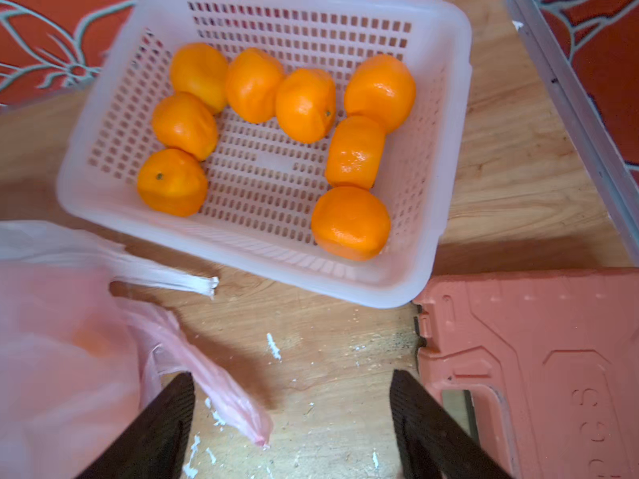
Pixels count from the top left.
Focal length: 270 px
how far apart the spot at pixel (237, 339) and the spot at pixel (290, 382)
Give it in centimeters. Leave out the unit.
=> 7.4
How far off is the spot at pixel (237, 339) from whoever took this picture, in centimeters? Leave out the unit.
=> 30.2
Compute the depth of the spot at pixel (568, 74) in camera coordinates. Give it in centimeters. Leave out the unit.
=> 37.7
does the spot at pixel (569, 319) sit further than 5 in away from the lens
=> Yes
